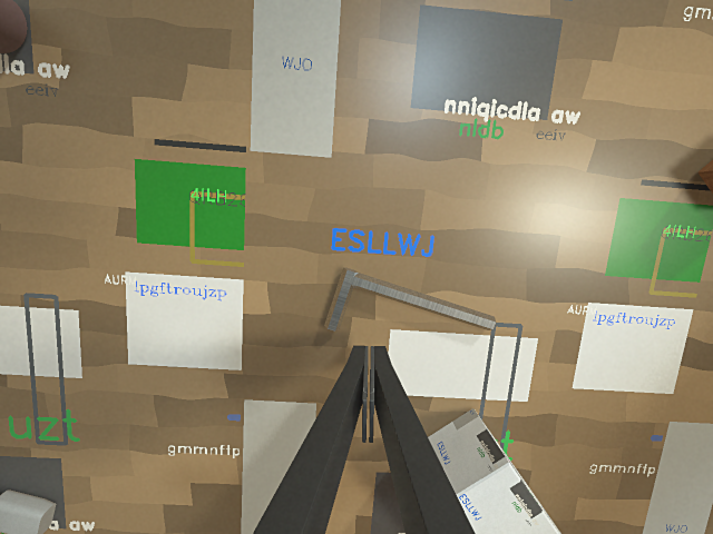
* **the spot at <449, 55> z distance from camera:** 152mm
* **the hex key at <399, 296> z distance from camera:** 162mm
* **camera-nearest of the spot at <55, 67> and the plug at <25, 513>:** The spot at <55, 67>
